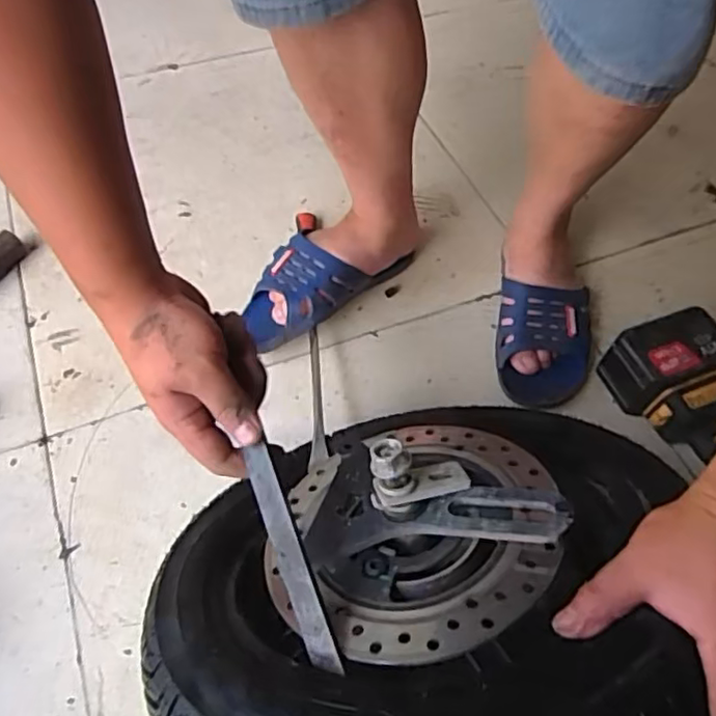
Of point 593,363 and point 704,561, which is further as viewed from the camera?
point 593,363

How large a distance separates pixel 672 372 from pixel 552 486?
0.286 m

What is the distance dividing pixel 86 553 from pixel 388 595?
334mm

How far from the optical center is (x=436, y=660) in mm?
349

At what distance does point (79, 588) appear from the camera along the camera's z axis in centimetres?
57.2

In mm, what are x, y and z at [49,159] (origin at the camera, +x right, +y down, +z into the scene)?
(-168, -108, 338)

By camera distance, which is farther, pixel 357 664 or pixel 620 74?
pixel 620 74

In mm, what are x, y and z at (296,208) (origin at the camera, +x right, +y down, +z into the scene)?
(-83, -200, 843)

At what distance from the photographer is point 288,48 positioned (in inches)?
19.63

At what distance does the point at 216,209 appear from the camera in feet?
2.736

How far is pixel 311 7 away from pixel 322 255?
29.9cm

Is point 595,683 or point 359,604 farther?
point 359,604

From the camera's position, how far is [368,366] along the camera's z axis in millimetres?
717

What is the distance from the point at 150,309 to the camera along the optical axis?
0.377m

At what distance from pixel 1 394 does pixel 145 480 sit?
19.3cm

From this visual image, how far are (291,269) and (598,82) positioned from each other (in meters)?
0.374

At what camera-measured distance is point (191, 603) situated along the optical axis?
1.379 ft

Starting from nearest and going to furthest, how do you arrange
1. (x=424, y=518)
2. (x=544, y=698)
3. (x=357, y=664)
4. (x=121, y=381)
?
1. (x=544, y=698)
2. (x=357, y=664)
3. (x=424, y=518)
4. (x=121, y=381)

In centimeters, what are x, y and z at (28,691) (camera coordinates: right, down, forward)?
(-26.9, 27.1, 52.9)

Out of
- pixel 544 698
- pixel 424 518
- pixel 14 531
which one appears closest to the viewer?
pixel 544 698

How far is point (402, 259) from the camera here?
77.6cm

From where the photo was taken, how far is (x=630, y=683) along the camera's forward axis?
318mm

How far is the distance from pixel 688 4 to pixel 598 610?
343 mm
